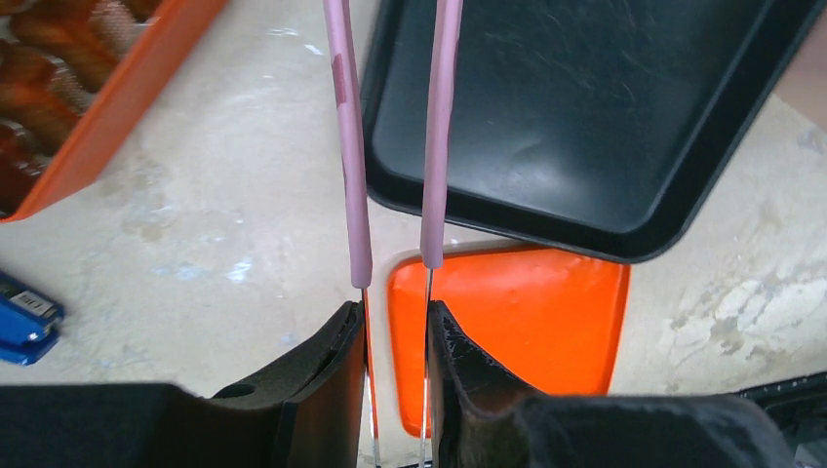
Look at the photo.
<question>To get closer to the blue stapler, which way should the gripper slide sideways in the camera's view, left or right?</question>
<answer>Left</answer>
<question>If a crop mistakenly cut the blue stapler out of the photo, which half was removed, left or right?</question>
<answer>Left</answer>
